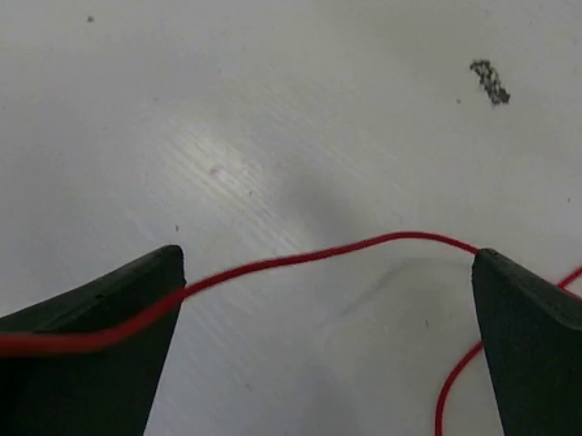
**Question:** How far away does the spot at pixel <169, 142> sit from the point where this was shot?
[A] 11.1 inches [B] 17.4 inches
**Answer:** A

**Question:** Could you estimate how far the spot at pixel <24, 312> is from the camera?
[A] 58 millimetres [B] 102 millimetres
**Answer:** B

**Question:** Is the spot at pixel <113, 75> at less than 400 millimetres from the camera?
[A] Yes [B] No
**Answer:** A

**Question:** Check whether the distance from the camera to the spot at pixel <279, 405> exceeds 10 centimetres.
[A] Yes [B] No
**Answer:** A

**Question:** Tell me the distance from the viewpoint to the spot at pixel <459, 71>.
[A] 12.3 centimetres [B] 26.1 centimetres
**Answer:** B

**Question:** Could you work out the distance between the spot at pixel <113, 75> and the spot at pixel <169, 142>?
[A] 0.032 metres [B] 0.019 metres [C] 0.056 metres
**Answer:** C

